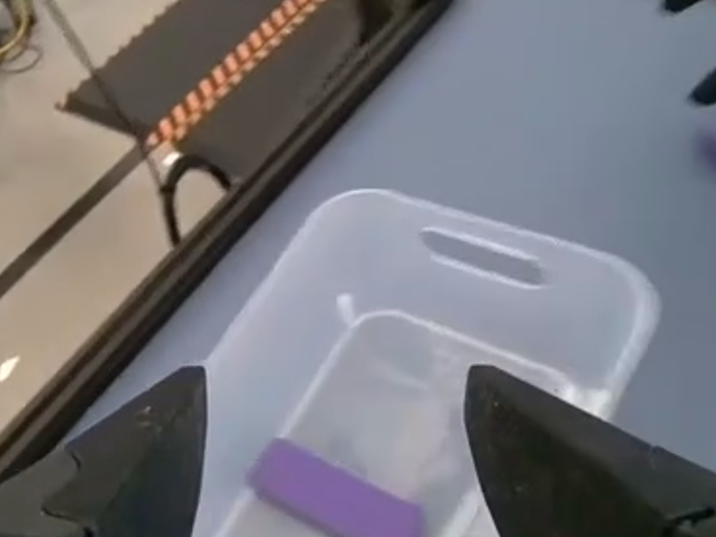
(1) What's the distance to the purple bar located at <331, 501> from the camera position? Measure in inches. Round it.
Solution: About 10 in from the camera.
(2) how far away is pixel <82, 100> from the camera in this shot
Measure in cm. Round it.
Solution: It's about 207 cm away.
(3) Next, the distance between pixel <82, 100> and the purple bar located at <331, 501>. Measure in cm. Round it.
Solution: They're about 214 cm apart.
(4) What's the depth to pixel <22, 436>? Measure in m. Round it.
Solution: Around 0.30 m.
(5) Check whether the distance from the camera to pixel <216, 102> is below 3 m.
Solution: Yes
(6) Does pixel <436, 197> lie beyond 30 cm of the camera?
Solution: Yes
